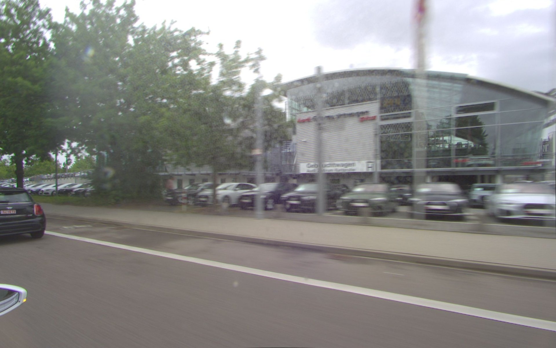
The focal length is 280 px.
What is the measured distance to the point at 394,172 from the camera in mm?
26209

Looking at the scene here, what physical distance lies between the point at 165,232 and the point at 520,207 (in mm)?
11203

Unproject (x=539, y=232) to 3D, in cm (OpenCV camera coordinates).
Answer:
(696, 135, 757)

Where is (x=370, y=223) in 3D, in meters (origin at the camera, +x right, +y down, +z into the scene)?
(2.83, 1.30, 8.77)

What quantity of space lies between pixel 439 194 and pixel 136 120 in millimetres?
14450

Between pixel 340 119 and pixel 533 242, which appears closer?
pixel 533 242

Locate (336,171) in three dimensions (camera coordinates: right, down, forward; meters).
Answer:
(5.71, -0.74, 27.68)

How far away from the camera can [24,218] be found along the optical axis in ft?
21.9

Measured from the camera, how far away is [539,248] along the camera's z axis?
574 cm

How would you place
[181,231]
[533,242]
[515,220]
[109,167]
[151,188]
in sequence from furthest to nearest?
[151,188]
[109,167]
[515,220]
[181,231]
[533,242]

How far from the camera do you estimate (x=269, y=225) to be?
29.4ft

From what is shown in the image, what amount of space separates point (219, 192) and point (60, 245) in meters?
8.85

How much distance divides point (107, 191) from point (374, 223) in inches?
630

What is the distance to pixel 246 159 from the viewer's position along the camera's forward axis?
13.8 meters

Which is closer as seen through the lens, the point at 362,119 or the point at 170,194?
the point at 170,194

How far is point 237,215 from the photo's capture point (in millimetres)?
11181

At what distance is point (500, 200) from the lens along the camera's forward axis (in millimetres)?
9567

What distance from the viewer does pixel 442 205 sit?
32.7 feet

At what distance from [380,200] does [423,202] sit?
162cm

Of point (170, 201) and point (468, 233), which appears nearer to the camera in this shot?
point (468, 233)

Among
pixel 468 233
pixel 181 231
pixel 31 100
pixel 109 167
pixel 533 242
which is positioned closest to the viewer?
pixel 533 242

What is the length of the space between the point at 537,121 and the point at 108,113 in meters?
28.2

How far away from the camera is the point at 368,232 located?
25.0ft
